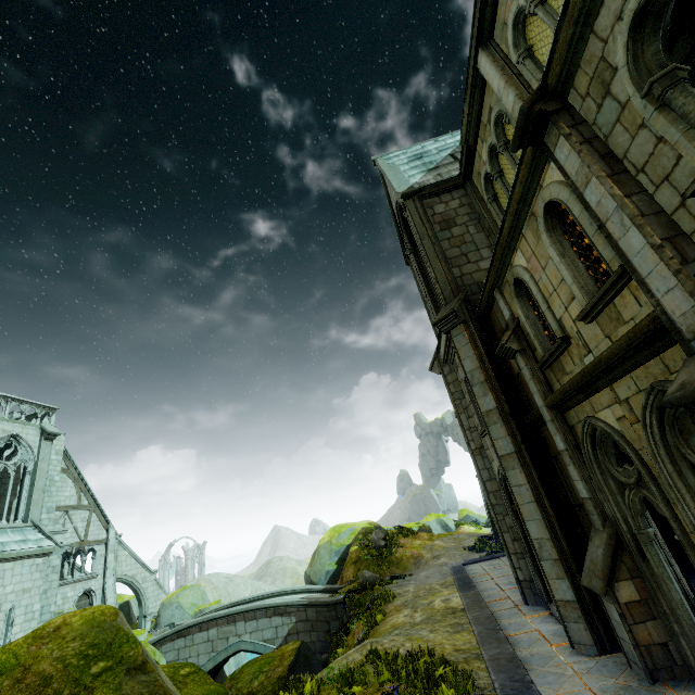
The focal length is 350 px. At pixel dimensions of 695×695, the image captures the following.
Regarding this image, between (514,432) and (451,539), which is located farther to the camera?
(451,539)

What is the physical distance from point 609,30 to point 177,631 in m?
27.7

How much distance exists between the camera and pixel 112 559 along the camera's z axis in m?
25.8

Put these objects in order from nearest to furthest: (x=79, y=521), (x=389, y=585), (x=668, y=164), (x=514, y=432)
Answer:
(x=668, y=164) < (x=514, y=432) < (x=389, y=585) < (x=79, y=521)

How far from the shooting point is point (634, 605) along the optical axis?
20.6 ft

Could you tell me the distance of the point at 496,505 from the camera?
12.0 metres

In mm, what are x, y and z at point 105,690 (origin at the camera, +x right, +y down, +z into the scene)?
(-4492, 6370, 6461)

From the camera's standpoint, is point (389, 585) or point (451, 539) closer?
point (389, 585)

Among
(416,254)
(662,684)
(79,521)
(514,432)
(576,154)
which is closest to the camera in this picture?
(576,154)

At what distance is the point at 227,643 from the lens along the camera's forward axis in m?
18.7

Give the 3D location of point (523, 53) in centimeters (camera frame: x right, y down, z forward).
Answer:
(403, -671, 794)

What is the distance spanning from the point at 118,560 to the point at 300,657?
23.5 metres

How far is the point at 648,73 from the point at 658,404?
404cm

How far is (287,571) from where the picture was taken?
206ft

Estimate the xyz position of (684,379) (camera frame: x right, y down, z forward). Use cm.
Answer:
(350, 33, 361)

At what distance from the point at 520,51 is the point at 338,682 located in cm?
1499

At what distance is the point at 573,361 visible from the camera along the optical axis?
6781mm

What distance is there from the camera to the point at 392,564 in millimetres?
21828

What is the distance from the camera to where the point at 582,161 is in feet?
15.0

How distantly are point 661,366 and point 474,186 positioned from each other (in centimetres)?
1014

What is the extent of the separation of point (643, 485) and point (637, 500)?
451mm

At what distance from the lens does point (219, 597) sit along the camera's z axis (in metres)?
52.2

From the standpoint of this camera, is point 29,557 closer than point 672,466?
No
